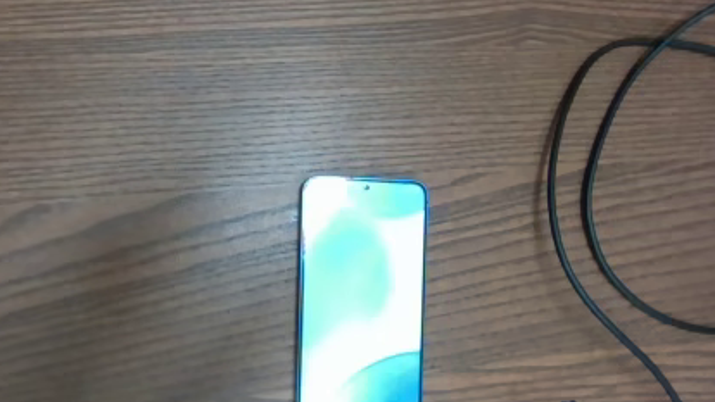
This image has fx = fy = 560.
Would you say the point at (660, 113) is behind the point at (353, 214), depth-wise, from the camera's view? True or false? True
Which sits in front relative to the camera, the point at (109, 276) or the point at (670, 0)? The point at (109, 276)
How far does the camera sit from the point at (596, 328) in millimetres? Roughly is fine. About 379mm
Checking: how far is the point at (657, 311) from my camera right now in millimetres? Roughly is fine. About 390mm
What depth does the camera see the point at (415, 268) at in millimetres? Roughly is fine. About 338mm
